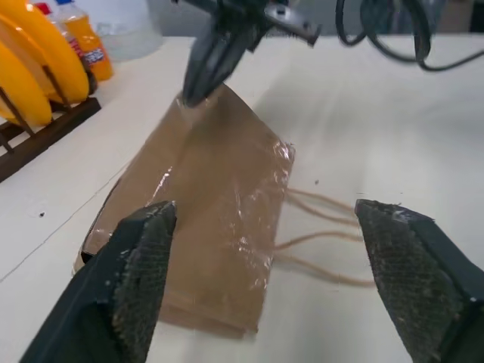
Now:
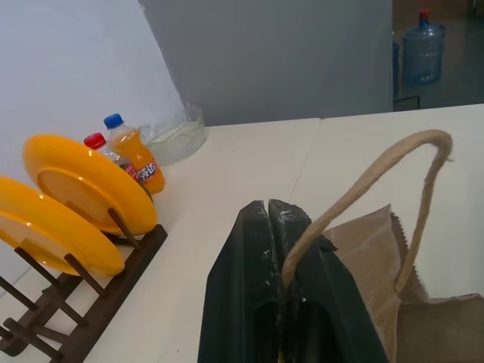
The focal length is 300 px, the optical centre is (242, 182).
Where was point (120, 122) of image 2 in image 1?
[69, 1]
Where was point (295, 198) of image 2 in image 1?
hidden
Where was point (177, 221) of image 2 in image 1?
[113, 101]
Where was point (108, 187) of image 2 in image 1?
[40, 40]
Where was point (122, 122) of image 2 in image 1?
[71, 1]
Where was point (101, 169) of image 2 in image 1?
[33, 20]
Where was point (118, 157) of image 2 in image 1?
[65, 33]
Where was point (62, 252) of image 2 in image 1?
out of view
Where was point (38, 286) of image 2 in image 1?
out of view
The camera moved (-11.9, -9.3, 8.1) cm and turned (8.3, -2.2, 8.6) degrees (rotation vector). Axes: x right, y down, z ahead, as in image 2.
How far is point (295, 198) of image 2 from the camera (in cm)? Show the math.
In image 1: hidden, so can't triangulate
Depth by eye ≈ 41.9 cm
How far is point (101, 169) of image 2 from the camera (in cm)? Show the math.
In image 1: (33, 20)
Lens distortion: small
With the camera's turn undone = (33, 20) rotated by (-8.3, 2.2, -8.6) degrees = (44, 104)
Shift in y = 104 − 169 = -65 px
Pixels from centre = 104 − 182 = -78 px
Depth = (focal length × move down − pixels from centre × move ahead) / shift = (300 × (-9.3) − (-78) × 8.1) / (-65) = (-2790 − (-631.8)) / (-65) = -2158.2 / (-65) = 33.2 cm
